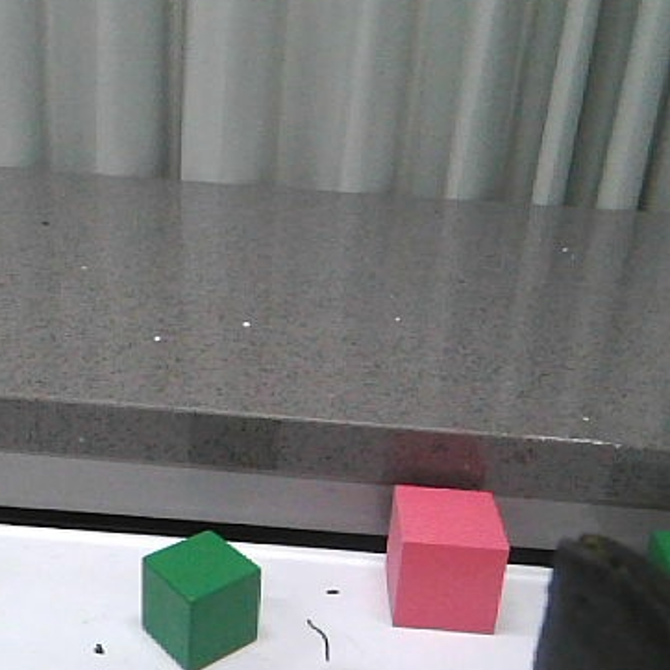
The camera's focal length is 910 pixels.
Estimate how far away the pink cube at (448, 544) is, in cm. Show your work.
Physical size ≈ 8.1 cm
Edges: (441, 627), (453, 489)
Size in the image = √((453 − 441)² + (627 − 489)²) = 139 px
Distance from the camera = focal length × physical size ÷ size in the image = 910 × 8.1 ÷ 139 = 53.0 cm
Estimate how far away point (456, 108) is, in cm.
110.5
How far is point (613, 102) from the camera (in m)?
1.106
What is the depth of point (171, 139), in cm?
118.0
